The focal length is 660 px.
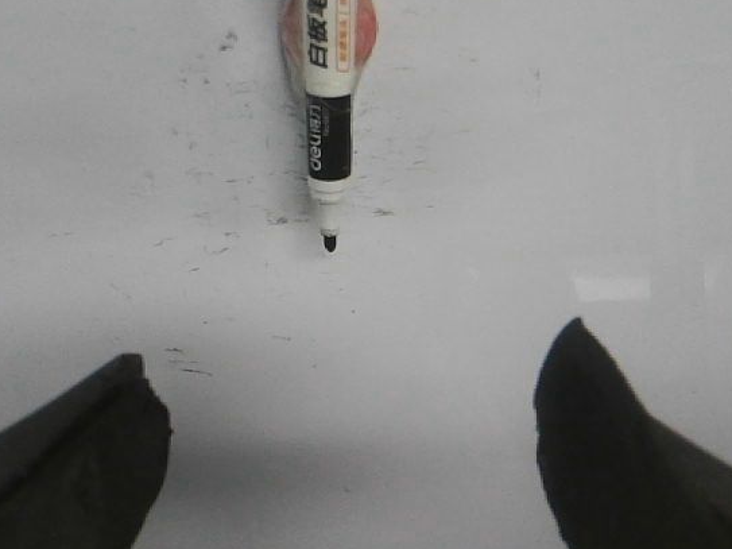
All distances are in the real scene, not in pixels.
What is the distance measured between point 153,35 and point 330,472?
211 mm

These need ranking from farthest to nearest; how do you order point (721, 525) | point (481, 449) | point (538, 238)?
point (481, 449) → point (538, 238) → point (721, 525)

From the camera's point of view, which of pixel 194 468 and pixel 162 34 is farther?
pixel 194 468

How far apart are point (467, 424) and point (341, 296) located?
0.295 ft

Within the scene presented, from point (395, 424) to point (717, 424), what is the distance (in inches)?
5.64

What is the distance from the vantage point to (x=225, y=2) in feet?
0.672

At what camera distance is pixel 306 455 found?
1.034 feet

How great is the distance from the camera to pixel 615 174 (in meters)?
0.236

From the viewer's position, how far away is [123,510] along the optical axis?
0.094m

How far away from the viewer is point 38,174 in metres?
0.236

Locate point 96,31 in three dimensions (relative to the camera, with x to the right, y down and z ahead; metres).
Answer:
(-0.086, -0.078, 0.209)

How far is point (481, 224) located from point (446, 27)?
0.241ft

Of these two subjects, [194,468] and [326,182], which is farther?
[194,468]

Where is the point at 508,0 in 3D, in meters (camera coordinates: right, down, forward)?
(0.044, -0.084, 0.204)

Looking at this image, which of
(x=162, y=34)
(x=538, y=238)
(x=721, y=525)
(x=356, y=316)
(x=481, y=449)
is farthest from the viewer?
(x=481, y=449)

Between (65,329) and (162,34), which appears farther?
(65,329)

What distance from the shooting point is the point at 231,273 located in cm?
26.0

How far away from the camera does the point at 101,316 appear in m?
0.271

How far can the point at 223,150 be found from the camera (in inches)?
9.12

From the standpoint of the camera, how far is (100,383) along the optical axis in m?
0.100

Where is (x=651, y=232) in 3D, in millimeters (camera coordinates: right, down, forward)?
(106, -16, 249)

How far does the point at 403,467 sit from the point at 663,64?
206mm

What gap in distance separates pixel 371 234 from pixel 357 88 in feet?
0.184
